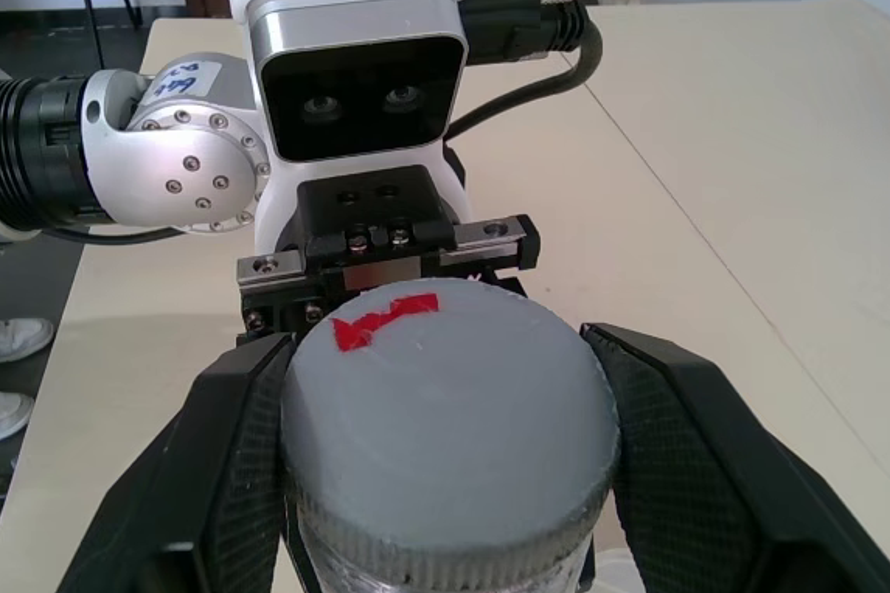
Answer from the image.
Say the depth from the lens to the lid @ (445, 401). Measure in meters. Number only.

0.083

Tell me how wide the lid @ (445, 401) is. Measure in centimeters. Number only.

4.6

